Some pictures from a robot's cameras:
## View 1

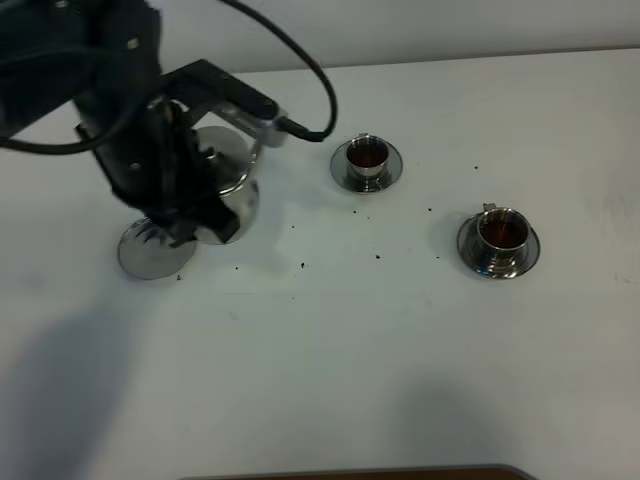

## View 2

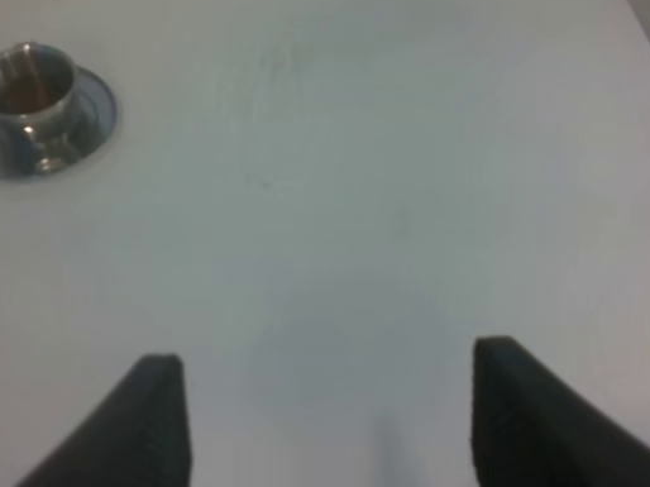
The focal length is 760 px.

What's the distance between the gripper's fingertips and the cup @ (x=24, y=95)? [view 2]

372 mm

